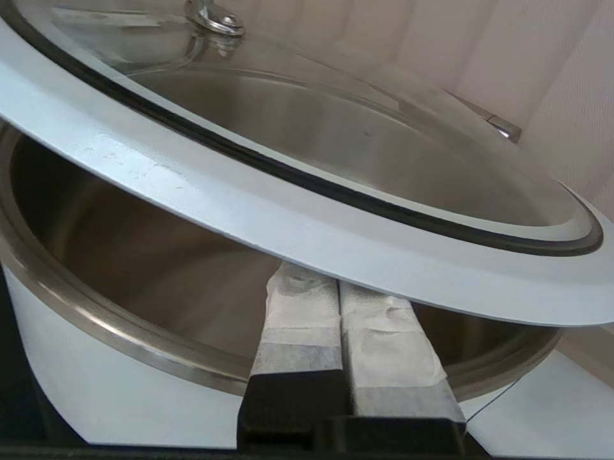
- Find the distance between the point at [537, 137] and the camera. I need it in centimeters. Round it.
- 36 centimeters
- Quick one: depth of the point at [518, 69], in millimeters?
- 360 millimeters
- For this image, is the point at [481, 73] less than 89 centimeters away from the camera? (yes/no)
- Yes
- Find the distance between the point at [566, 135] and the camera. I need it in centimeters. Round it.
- 34 centimeters
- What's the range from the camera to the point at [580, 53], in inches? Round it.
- 13 inches
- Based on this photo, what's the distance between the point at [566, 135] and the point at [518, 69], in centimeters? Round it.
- 7 centimeters
